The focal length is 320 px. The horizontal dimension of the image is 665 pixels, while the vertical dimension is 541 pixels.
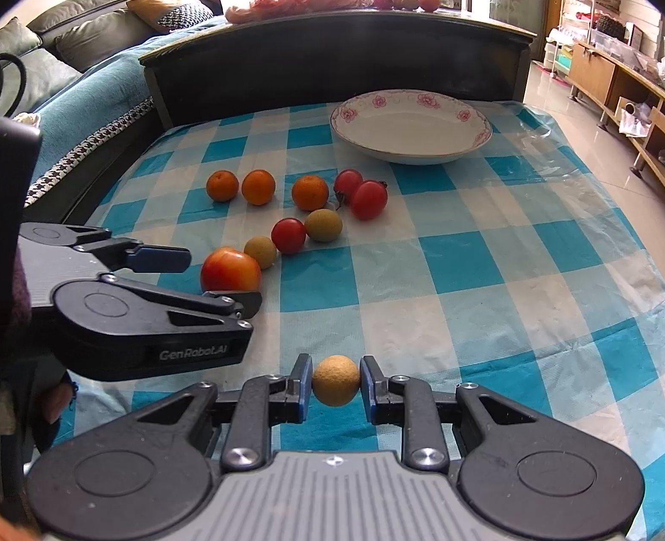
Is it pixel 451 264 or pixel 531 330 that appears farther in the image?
pixel 451 264

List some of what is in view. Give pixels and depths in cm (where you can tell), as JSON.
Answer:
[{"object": "white bowl", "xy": [410, 153]}, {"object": "dark headboard", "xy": [331, 57], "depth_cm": 39.1}, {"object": "blue-and-white checked tablecloth", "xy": [480, 266], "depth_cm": 22.8}, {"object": "tan round fruit", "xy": [336, 379], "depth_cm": 11.8}]

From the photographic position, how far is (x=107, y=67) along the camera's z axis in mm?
415

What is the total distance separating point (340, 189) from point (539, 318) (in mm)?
195

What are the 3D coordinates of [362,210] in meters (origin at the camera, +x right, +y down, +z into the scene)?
(0.024, -0.050, 0.261)

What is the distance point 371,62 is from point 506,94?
218mm

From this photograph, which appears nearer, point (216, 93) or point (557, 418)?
point (557, 418)

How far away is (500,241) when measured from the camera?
9.47 inches

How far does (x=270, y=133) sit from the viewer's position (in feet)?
1.287

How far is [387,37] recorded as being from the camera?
0.357 meters

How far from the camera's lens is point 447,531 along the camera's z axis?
3.5 cm

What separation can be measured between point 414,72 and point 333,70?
119mm

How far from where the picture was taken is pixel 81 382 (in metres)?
0.194

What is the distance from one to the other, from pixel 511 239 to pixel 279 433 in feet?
0.765

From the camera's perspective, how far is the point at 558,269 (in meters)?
0.214

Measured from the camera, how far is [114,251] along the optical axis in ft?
0.534

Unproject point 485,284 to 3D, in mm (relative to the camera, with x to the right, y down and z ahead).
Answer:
(113, 9, 217)
